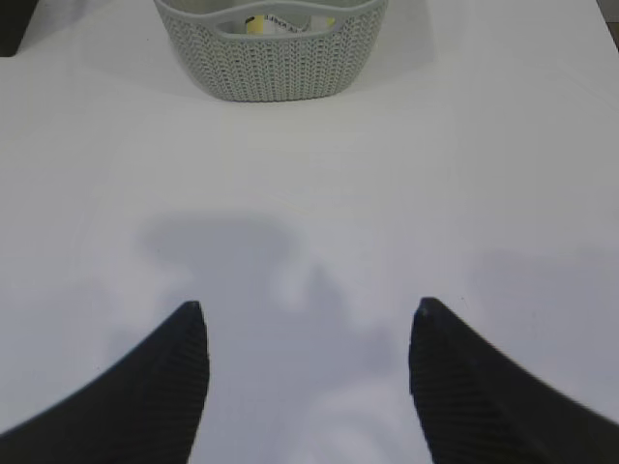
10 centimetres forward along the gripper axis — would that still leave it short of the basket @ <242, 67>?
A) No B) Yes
B) Yes
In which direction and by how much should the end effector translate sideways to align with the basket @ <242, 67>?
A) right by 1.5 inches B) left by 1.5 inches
B) left by 1.5 inches
